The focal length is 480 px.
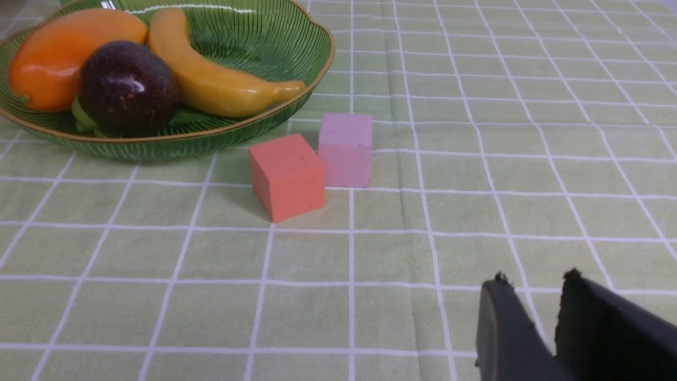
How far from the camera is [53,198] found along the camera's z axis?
1.010ft

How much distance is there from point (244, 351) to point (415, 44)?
1.179 ft

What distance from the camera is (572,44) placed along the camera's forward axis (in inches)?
19.31

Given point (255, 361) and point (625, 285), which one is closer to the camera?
point (255, 361)

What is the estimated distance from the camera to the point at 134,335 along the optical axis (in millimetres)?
238

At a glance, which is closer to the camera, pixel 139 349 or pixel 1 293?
pixel 139 349

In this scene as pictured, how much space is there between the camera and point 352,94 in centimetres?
41.3

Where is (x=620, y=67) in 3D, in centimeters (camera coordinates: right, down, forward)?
(25.7, -12.4, 45.6)

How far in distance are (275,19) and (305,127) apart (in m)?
0.137

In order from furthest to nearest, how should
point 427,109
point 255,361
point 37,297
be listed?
1. point 427,109
2. point 37,297
3. point 255,361

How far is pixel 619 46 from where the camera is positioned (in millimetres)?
488

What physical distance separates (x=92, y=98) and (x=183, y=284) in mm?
146

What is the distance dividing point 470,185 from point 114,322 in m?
0.231

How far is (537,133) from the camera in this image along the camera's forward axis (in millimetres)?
376

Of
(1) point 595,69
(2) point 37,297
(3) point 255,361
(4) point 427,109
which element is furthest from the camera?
(1) point 595,69

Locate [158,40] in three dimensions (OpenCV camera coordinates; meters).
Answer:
(-0.154, -0.129, 0.390)

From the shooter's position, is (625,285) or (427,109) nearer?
(625,285)

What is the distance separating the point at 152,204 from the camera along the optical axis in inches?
12.05

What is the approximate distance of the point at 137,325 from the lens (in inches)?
9.53

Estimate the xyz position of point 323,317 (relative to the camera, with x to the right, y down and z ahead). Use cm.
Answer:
(-1.3, 6.1, 24.8)

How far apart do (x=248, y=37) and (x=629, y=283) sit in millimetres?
376

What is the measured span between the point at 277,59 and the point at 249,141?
0.397ft

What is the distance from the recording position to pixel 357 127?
315 millimetres
